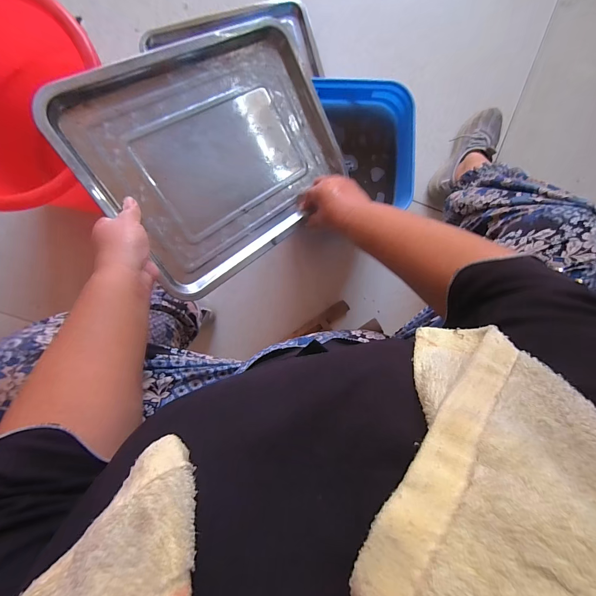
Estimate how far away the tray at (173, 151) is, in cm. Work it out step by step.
Edges: (51, 83), (206, 295)
Real size ≈ 39.3 cm
Apparent size = √((206 - 51)² + (295 - 83)²) = 263 px
Focal length ≈ 310 px
Distance from the camera = focal length · real size / apparent size = 310 · 39.3 / 263 = 46.3 cm
